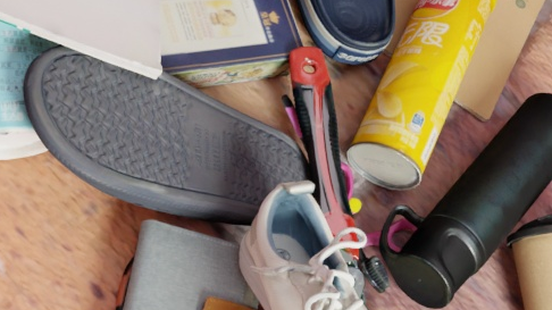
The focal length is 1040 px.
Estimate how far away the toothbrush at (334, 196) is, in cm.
88.3
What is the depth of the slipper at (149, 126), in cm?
81.4
